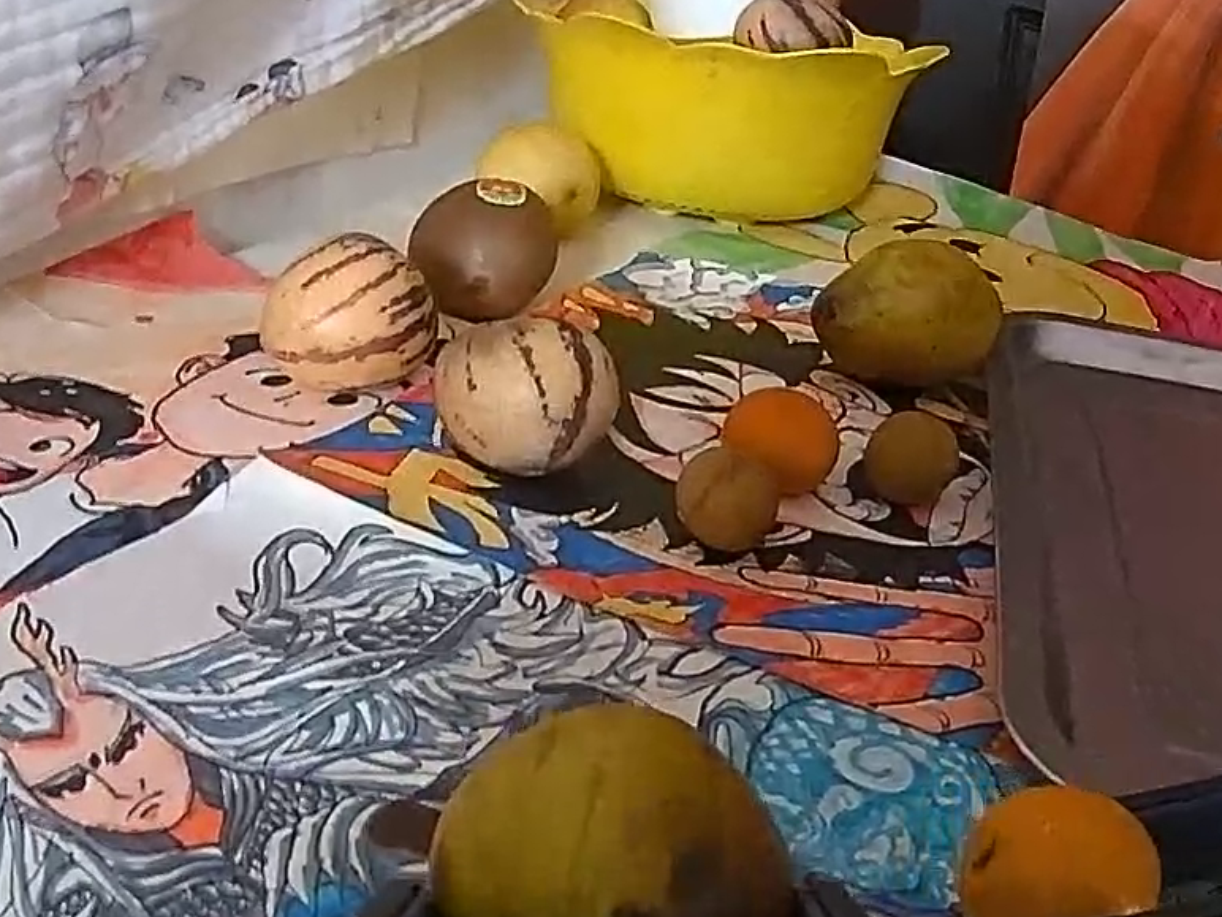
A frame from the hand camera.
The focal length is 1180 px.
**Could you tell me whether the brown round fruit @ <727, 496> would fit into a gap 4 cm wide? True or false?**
true

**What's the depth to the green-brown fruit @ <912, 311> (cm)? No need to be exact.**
about 38 cm

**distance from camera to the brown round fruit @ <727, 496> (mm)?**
about 298 mm

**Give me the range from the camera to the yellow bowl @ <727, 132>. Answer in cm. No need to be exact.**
about 50 cm

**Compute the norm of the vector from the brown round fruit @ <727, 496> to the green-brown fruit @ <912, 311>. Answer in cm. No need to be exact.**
about 13 cm

